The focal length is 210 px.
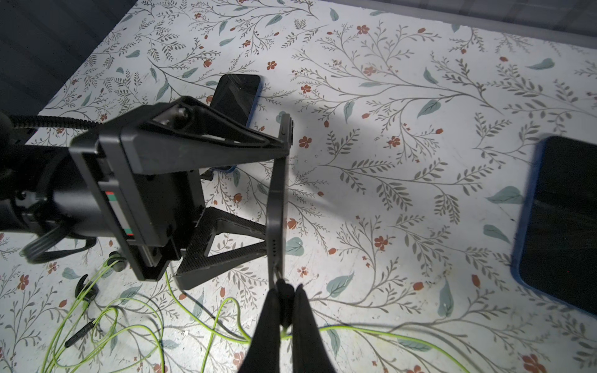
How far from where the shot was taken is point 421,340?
0.610ft

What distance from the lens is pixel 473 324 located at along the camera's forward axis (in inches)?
7.20

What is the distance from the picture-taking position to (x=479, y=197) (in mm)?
213

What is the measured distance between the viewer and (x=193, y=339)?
220mm

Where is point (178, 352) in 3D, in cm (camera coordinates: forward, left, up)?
(21.9, 11.6, -16.5)

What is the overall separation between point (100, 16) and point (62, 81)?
15.8cm

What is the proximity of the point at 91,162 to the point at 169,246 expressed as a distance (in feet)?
0.220

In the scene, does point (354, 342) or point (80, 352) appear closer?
point (354, 342)

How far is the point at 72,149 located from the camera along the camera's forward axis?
90mm

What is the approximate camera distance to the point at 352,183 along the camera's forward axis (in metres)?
0.242

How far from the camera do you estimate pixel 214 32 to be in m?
0.377

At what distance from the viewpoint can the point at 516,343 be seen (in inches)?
6.86

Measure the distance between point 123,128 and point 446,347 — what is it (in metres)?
0.274

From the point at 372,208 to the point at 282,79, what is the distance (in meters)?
0.215

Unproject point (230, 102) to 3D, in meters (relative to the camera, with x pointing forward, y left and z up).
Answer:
(0.303, 0.085, 0.109)

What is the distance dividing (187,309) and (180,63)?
0.360m

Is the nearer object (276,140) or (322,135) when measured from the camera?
(276,140)

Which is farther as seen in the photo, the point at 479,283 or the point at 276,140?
the point at 479,283

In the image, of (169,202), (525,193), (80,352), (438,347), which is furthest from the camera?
(80,352)

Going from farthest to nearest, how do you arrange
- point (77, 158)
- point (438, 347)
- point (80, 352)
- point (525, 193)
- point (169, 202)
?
point (80, 352)
point (525, 193)
point (438, 347)
point (169, 202)
point (77, 158)

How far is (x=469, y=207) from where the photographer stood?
0.212m

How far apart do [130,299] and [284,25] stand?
0.422 metres

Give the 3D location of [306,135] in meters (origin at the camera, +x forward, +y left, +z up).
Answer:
(0.274, -0.023, 0.059)
